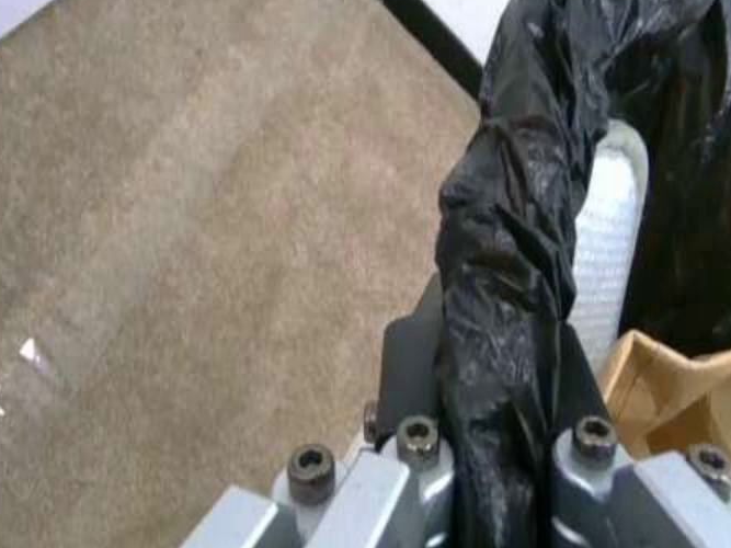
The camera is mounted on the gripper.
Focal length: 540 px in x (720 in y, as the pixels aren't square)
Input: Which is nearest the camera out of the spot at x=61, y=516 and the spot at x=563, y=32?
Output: The spot at x=563, y=32.
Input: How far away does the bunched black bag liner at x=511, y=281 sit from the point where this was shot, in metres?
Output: 0.11 meters.
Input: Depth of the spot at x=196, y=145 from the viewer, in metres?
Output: 0.64 meters.
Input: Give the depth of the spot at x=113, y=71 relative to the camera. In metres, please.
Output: 0.63 meters.
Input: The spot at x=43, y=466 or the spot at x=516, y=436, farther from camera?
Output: The spot at x=43, y=466.
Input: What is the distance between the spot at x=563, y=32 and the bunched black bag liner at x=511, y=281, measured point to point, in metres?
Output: 0.06 meters.
